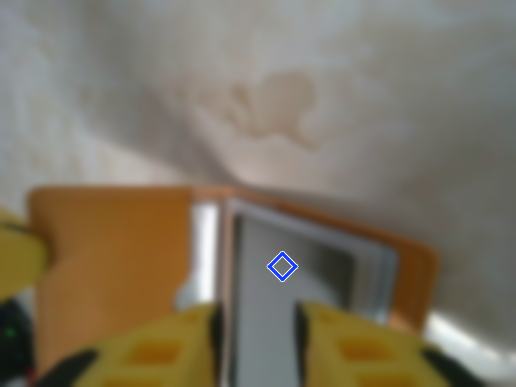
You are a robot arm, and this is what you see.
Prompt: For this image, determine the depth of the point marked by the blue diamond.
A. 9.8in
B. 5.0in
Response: B. 5.0in

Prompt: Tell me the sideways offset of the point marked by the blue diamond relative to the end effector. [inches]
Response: Right: 0.4in.

